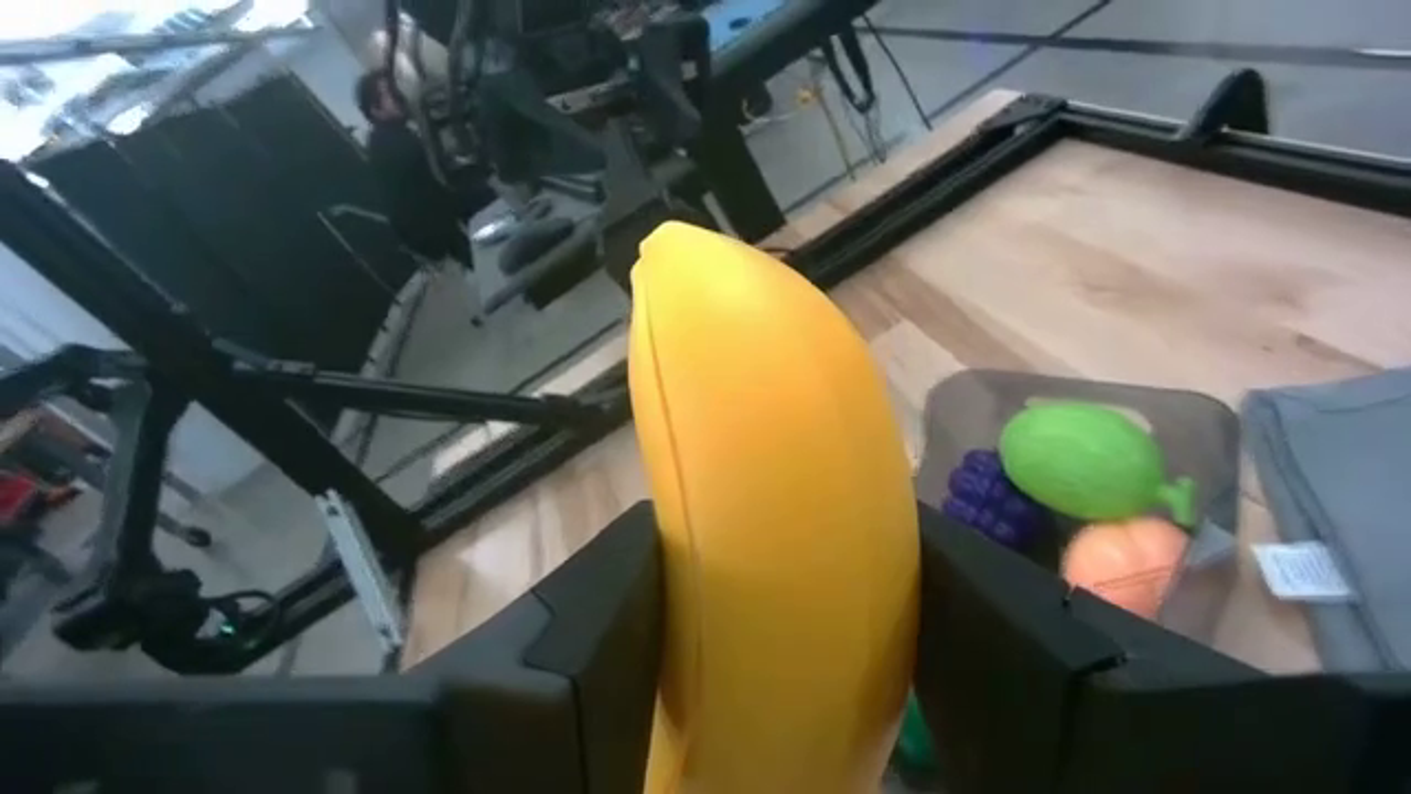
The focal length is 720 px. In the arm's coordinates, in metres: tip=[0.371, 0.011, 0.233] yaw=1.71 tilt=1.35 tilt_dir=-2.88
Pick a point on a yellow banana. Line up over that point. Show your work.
Yellow banana: pixel (774, 486)
Where the gripper would land: (777, 520)
Offset right in the picture ≈ 0.008 m
Offset up in the picture ≈ -0.016 m (measured in the arm's xy plane; from this camera angle, the point appears above the landing spot)
Picture right, in the arm's axes = (cos(yaw), sin(yaw)) = (cos(1.71), sin(1.71)) = (-0.139, 0.990)
Picture up, in the arm's axes = (-sin(yaw), cos(yaw)) = (-0.990, -0.139)
Move = offset right * picture right + offset up * picture up = 0.008 * (-0.139, 0.990) + (-0.016) * (-0.990, -0.139) = (0.015, 0.010) m
Goal = tip + move = (0.371, 0.011) + (0.015, 0.010) = (0.386, 0.021) m
Distance to move = sqrt(0.015^2 + 0.010^2) = 0.018 m
Lined up before the move (within 0.02 m)? 0.018 < 0.02, so yes
